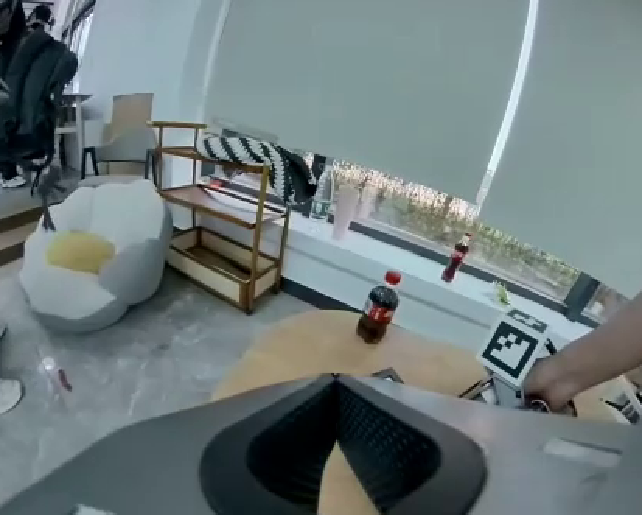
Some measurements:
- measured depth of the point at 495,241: 111.1 centimetres
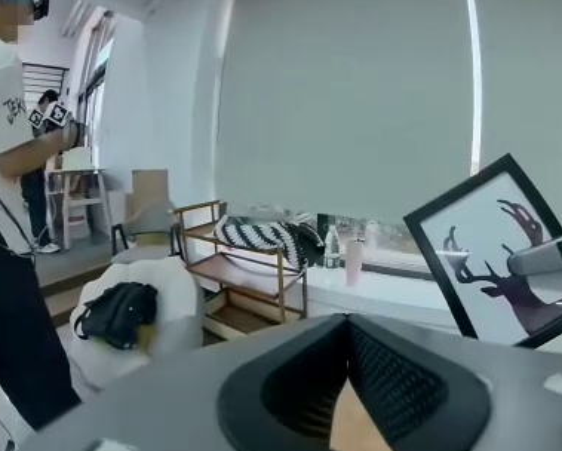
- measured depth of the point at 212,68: 155.0 centimetres
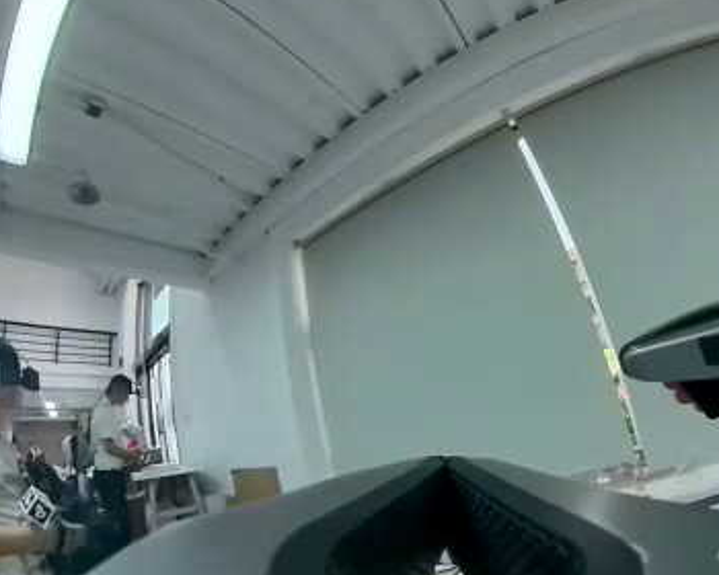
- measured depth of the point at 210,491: 265.2 centimetres
